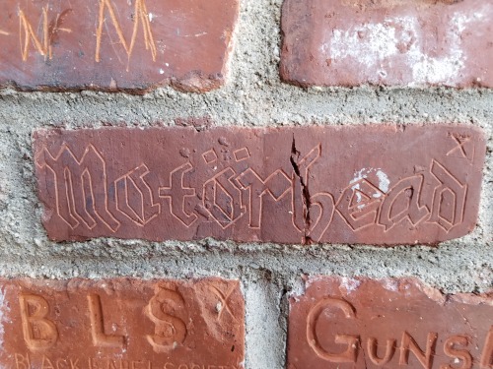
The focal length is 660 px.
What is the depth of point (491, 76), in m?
0.287
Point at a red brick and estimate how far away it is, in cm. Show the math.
Pixel: (262, 184)
Edges: (37, 180), (479, 184)
Apparent size = sqrt((479 - 37)^2 + (184 - 180)^2) = 442 px
Physical size: about 20.3 cm
Depth = focal length * physical size / apparent size = 660 * 20.3 / 442 = 30.3 cm
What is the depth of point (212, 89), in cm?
29.8
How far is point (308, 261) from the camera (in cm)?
31.2
